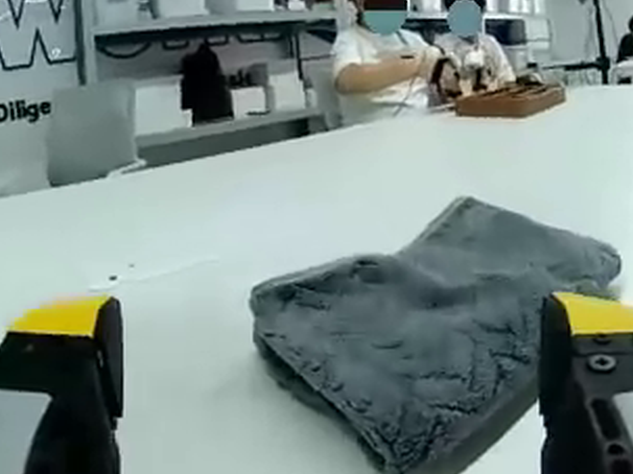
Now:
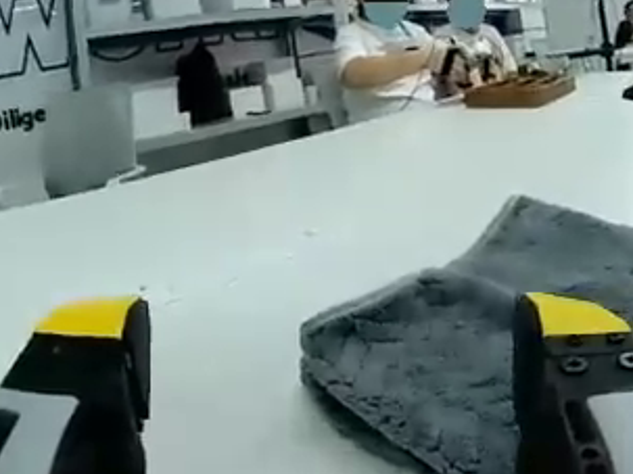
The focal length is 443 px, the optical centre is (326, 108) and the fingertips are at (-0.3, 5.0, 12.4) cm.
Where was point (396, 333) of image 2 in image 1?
[330, 302]
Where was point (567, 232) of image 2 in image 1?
[502, 231]
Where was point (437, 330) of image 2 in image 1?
[366, 302]
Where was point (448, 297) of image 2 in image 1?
[380, 276]
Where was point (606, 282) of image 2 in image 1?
[522, 276]
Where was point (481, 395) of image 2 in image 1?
[388, 354]
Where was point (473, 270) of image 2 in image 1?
[411, 258]
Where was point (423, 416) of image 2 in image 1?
[335, 366]
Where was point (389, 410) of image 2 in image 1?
[309, 357]
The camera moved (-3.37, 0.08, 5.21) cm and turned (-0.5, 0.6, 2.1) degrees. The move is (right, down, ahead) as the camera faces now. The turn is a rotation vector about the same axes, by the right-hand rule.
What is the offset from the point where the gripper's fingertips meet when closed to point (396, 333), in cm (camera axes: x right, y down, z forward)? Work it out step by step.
Match in image 1: (330, 302)
Lens distortion: too large to triangulate
Depth by eye ~ 21.5 cm
Right of the camera ~ 3.7 cm
Down from the camera ~ 12.2 cm
From the fingertips = (right, down, depth) - fingertips = (3.7, 12.2, 21.5) - (-0.3, 5.0, 12.4) = (4.0, 7.2, 9.1) cm
If I closed now, would that point be between the fingertips? no
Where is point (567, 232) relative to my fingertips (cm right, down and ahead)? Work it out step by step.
Match in image 1: (502, 231)
Lens distortion: too large to triangulate
Depth by eye ~ 28.9 cm
Right of the camera ~ 18.1 cm
Down from the camera ~ 9.4 cm
From the fingertips = (right, down, depth) - fingertips = (18.1, 9.4, 28.9) - (-0.3, 5.0, 12.4) = (18.4, 4.4, 16.5) cm
If I closed now, would that point be between the fingertips? no
